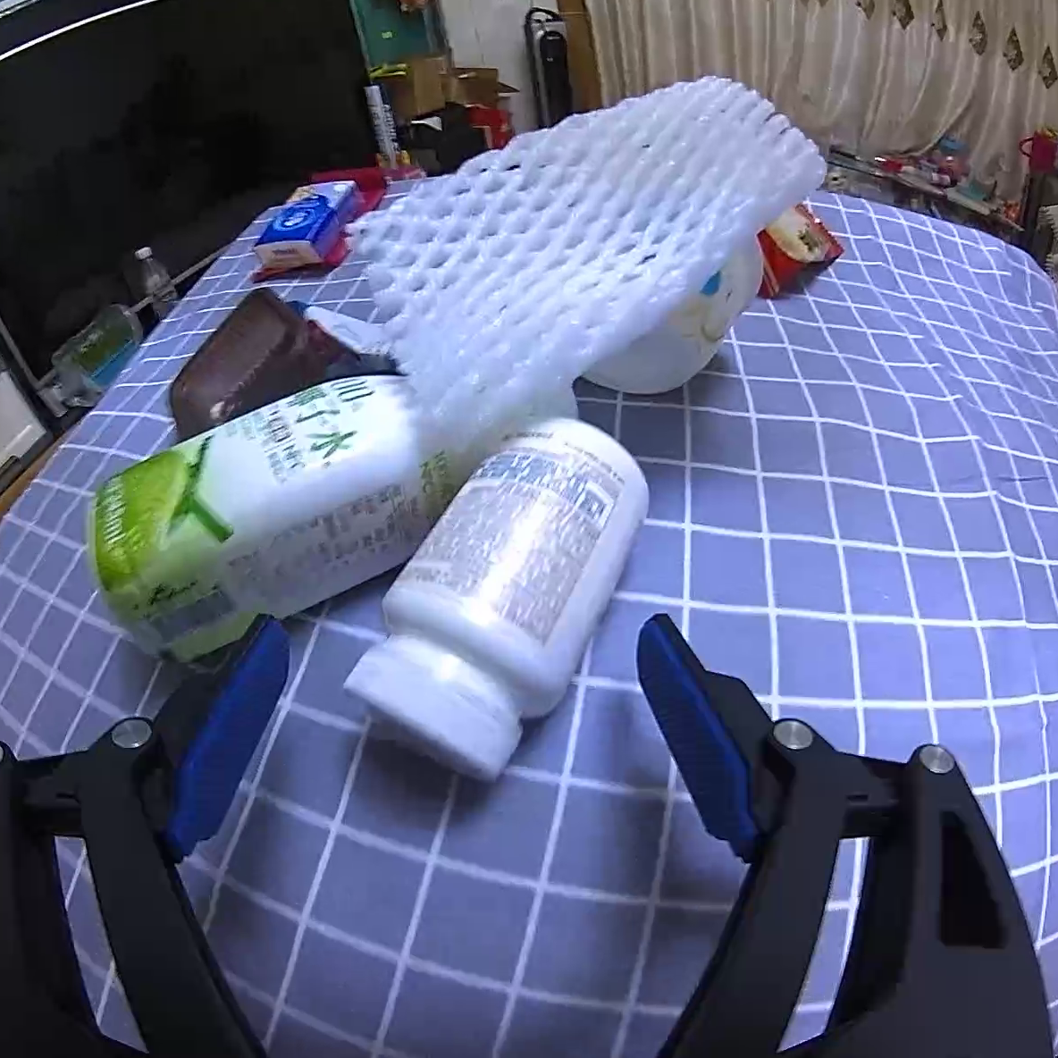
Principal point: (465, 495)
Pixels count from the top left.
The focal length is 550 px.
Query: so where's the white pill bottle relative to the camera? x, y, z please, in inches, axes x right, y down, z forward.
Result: (0.4, 0.8, 4.4)
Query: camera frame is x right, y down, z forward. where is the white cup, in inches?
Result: (2.7, -1.9, 6.5)
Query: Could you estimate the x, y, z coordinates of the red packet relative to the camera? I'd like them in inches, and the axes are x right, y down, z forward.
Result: (7.1, -5.0, 9.2)
